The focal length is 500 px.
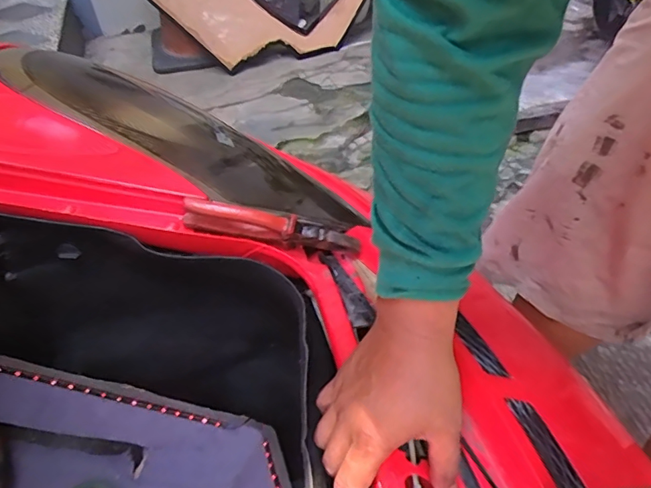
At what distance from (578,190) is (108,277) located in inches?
21.61

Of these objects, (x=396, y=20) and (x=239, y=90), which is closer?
(x=396, y=20)

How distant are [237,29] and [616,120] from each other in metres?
1.518

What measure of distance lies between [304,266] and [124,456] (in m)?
0.375

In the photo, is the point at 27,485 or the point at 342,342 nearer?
the point at 342,342

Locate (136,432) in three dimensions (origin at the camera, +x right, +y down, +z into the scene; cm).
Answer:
(-24.5, 24.4, 64.0)

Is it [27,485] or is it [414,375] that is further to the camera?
[27,485]

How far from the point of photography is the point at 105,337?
631mm

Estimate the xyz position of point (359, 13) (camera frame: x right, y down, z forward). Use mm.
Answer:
(131, -888, 1921)

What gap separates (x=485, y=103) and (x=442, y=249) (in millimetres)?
103

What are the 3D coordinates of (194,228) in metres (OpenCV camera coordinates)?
(-0.149, -0.017, 0.562)

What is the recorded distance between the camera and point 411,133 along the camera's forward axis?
0.335 meters

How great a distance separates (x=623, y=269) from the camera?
0.556m

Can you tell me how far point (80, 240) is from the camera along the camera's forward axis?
53.6 cm

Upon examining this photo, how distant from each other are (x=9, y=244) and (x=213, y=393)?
334 mm

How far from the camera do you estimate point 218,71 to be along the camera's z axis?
6.013 ft

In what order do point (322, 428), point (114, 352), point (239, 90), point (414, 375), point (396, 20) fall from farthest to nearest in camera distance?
point (239, 90), point (114, 352), point (322, 428), point (414, 375), point (396, 20)

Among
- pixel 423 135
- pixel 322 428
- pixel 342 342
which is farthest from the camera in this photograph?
pixel 342 342

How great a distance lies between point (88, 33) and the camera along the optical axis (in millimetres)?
1814

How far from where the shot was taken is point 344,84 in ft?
5.713

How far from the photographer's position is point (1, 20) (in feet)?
5.050

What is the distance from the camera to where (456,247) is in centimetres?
36.0
